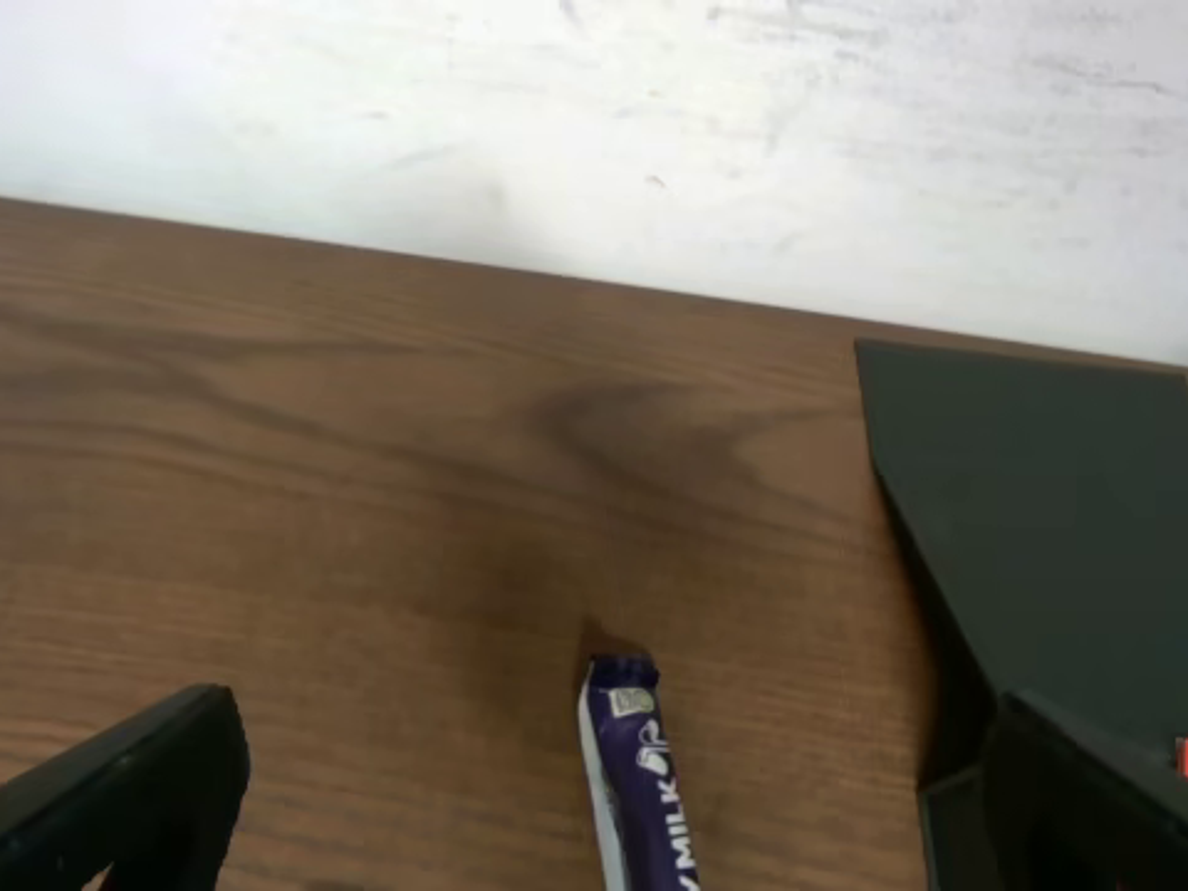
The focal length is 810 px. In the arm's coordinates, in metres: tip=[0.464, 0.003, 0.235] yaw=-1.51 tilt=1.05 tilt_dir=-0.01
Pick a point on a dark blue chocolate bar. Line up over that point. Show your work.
Dark blue chocolate bar: at (642, 830)
Going straight down, the gripper lands: below the picture
Gap right in the picture: about 0.039 m
Gap up in the picture: about 0.022 m
Picture right, in the arm's axes = (cos(yaw), sin(yaw)) = (cos(-1.51), sin(-1.51)) = (0.061, -0.998)
Picture up, in the arm's axes = (-sin(yaw), cos(yaw)) = (0.998, 0.061)
Move = gap right * picture right + gap up * picture up = 0.039 * (0.061, -0.998) + 0.022 * (0.998, 0.061) = (0.024, -0.038) m
New position = tip + move = (0.464, 0.003) + (0.024, -0.038) = (0.488, -0.035) m
Length of the move = sqrt(0.024^2 + (-0.038)^2) = 0.045 m
Lined up already (within 0.02 m)? 0.045 >= 0.02, so no
